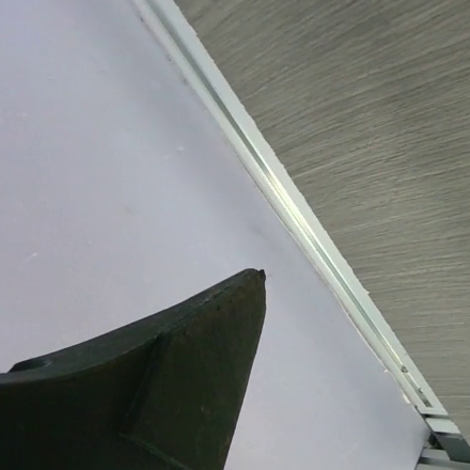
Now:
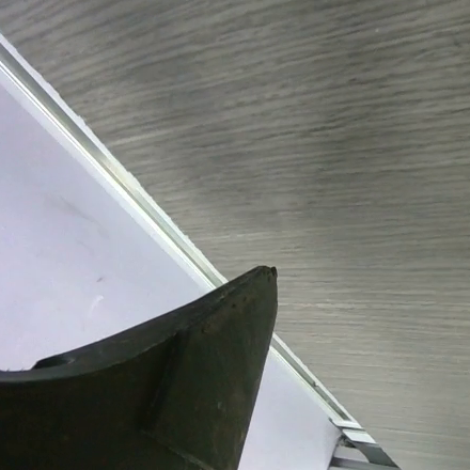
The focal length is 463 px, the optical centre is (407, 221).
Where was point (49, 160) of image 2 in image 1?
[250, 201]
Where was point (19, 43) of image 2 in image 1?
[263, 131]
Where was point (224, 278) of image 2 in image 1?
[345, 260]
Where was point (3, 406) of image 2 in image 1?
on the gripper
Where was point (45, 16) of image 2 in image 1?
[277, 117]
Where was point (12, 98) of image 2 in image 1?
[237, 167]
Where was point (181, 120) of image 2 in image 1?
[329, 160]
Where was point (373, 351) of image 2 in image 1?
[435, 311]
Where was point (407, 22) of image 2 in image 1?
[426, 104]
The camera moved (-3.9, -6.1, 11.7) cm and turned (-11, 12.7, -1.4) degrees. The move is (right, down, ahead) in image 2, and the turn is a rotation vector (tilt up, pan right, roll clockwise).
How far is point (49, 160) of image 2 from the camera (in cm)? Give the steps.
Same point in image 1: (250, 201)
Lens distortion: too large to triangulate
Estimated depth ≈ 21.8 cm
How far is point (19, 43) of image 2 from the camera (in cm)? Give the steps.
Same point in image 1: (263, 131)
Lens distortion: too large to triangulate
Estimated depth ≈ 12.7 cm
